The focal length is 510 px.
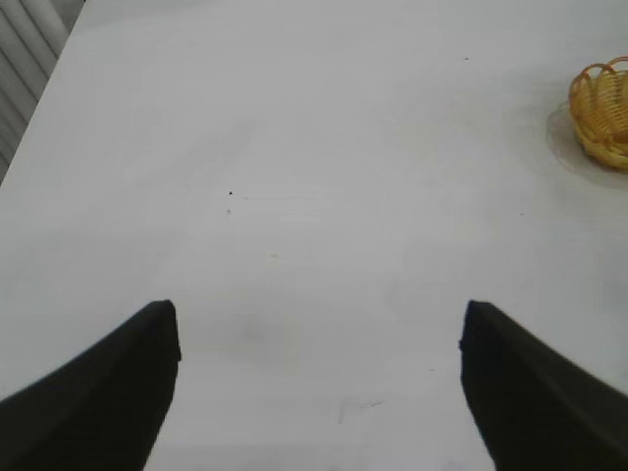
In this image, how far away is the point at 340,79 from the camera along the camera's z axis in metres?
0.515

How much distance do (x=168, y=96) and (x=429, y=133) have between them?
25.6cm

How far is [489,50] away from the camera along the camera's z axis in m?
0.541

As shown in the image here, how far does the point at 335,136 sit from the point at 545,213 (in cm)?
19.2

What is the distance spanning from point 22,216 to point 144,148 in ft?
0.374

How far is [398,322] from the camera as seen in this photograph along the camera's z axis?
362 mm

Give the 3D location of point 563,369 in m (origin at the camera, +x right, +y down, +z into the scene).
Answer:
(0.044, 0.026, 0.092)

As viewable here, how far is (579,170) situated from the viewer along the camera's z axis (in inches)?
17.49

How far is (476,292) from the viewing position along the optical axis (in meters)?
0.376

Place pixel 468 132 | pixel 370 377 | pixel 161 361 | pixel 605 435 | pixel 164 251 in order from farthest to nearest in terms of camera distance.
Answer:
pixel 468 132
pixel 164 251
pixel 370 377
pixel 161 361
pixel 605 435

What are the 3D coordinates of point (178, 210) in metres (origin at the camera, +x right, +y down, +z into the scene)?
(-0.118, -0.010, 0.421)

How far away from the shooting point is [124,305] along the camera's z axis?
14.64 inches

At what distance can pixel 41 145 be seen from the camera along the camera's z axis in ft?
1.527

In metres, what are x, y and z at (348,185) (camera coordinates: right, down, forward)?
(0.024, -0.032, 0.436)

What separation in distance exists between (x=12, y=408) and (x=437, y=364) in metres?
0.306

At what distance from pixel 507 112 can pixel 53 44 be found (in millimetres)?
556

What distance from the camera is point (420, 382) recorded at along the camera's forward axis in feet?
1.109

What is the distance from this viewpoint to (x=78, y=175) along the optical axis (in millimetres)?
444

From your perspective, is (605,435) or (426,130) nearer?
(605,435)

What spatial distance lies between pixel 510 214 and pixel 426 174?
7.7 centimetres

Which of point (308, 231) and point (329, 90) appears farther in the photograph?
point (329, 90)

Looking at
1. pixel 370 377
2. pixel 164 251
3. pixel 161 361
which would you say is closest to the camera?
pixel 161 361

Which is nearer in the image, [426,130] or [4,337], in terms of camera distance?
[4,337]
